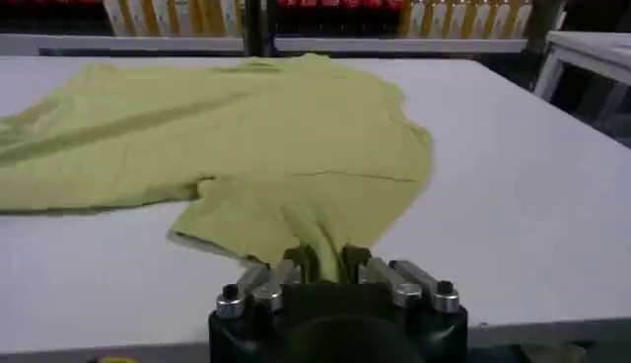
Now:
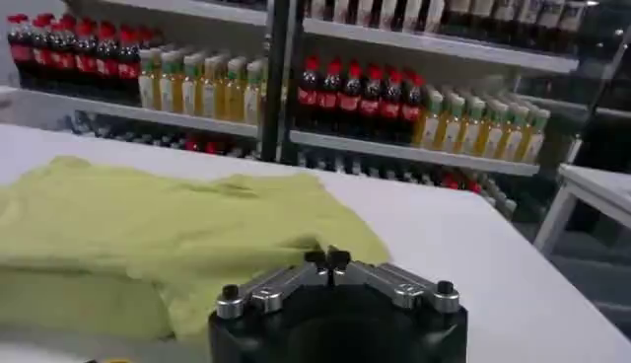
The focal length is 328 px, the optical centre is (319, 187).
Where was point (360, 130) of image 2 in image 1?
[345, 28]
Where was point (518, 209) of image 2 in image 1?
hidden
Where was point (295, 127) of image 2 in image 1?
[279, 34]
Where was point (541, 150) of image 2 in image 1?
[529, 22]
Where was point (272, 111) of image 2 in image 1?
[252, 21]
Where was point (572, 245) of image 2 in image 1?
hidden
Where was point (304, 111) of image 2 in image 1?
[285, 15]
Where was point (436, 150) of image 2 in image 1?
[423, 38]
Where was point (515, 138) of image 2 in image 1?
[503, 13]
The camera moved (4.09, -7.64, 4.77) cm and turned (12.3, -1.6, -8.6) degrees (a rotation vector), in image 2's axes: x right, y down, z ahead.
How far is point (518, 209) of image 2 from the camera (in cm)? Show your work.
Match in image 1: hidden, so can't triangulate
Depth ≈ 127.5 cm
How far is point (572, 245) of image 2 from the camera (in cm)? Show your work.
Match in image 1: hidden, so can't triangulate
Depth ≈ 214.5 cm
